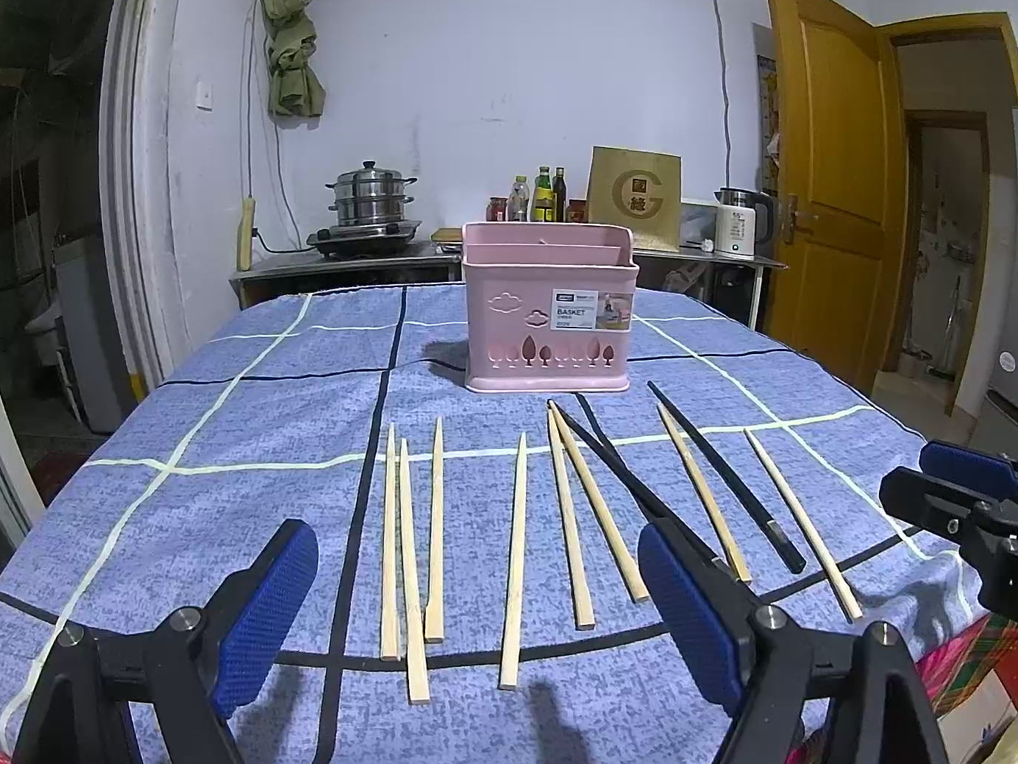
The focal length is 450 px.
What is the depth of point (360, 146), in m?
1.54
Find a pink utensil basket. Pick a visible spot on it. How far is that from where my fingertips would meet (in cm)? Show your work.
Where the fingertips would meet: pixel (479, 517), depth: about 13.1 cm
Pink utensil basket: pixel (552, 291), depth: about 35.4 cm
Forward = object depth - fingertip depth = 35.4 - 13.1 = 22.3 cm
Right of the fingertips: about 5.8 cm
Down from the fingertips: about -12.2 cm
Distance = sqrt(forward^2 + right^2 + down^2) = sqrt(22.3^2 + 5.8^2 + (-12.2)^2) = 26.1 cm
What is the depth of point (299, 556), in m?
0.10
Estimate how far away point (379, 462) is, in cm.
29.0
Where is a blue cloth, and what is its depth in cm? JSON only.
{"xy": [257, 434], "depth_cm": 31.8}
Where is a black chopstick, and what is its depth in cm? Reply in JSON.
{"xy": [760, 514], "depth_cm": 22.6}
